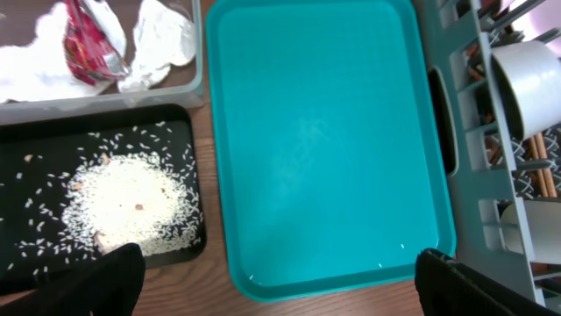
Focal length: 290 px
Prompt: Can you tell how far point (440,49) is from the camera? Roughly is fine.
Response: It's 0.39 m away.

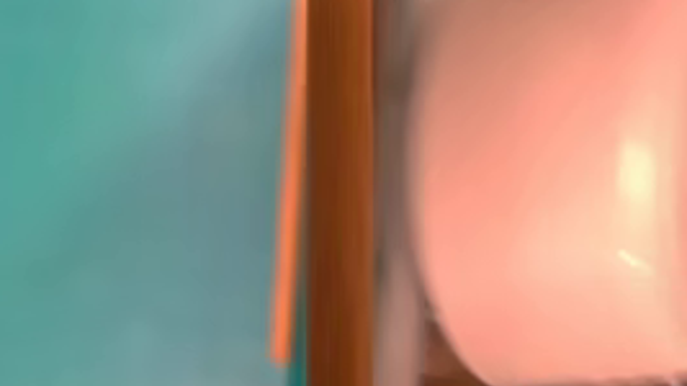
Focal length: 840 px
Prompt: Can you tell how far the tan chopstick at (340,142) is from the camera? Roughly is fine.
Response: It's 0.09 m away.

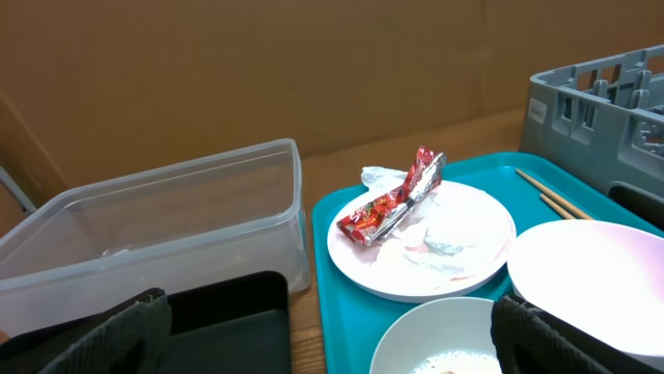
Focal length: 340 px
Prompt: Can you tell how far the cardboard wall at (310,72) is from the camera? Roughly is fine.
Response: It's 0.56 m away.

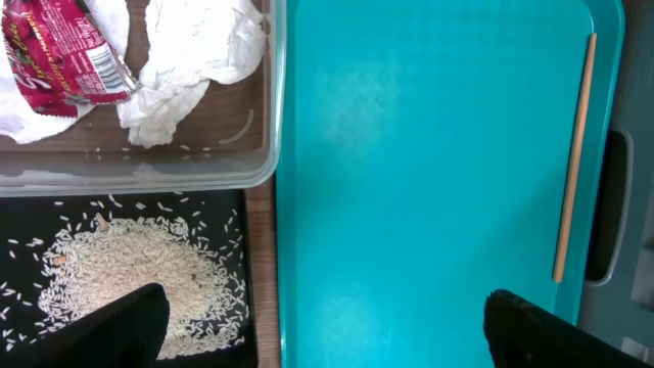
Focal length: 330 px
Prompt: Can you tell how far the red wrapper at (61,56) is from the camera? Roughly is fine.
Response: It's 0.22 m away.

